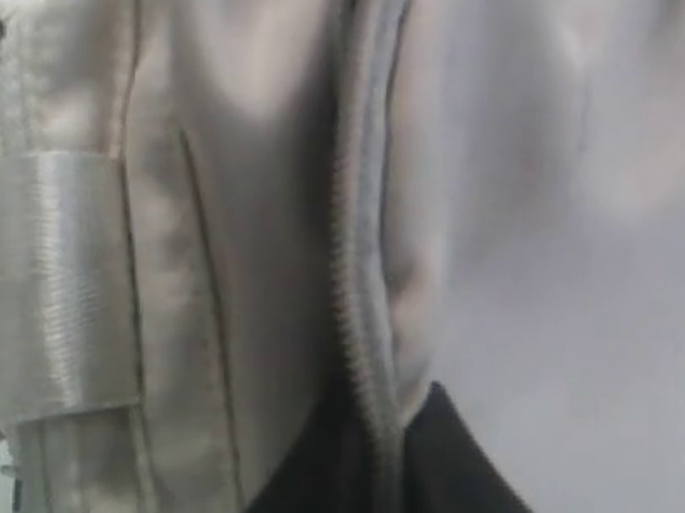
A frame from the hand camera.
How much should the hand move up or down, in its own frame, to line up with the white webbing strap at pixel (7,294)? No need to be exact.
In the gripper's own frame, the vertical correction needed to align with the white webbing strap at pixel (7,294) is 2cm up.
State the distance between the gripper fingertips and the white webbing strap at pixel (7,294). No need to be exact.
The straight-line distance between the gripper tips and the white webbing strap at pixel (7,294) is 6cm.
